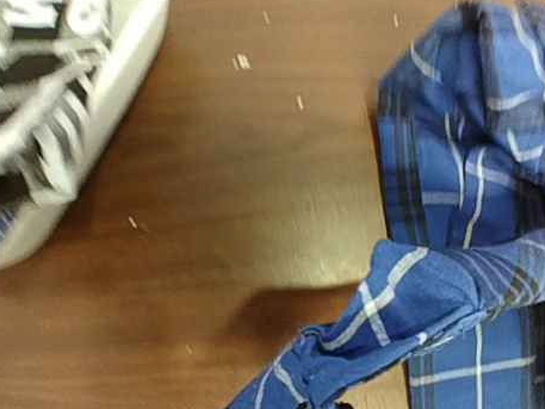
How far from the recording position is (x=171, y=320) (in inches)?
9.61

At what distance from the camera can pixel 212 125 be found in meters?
0.277

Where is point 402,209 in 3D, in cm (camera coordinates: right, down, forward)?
(8.9, 0.3, 26.3)

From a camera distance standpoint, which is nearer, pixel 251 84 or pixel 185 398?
pixel 185 398

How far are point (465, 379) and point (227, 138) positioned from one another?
0.774ft

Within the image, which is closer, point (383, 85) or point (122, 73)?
point (122, 73)

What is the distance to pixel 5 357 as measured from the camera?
0.753ft

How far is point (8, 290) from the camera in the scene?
24.1 centimetres

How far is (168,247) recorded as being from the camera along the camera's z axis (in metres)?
0.255

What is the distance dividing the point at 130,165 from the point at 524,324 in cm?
30.3

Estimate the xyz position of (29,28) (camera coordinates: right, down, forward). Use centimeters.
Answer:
(-16.4, -11.5, 21.7)

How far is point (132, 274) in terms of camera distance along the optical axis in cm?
25.0

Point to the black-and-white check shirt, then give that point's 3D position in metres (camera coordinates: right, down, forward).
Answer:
[1, 47], at (-0.177, -0.100, 0.207)

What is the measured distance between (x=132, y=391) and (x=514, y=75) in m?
0.302

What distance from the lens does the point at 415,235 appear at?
10.10 inches

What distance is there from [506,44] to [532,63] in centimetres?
2.1

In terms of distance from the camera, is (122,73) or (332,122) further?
(332,122)

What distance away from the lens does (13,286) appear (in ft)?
0.795
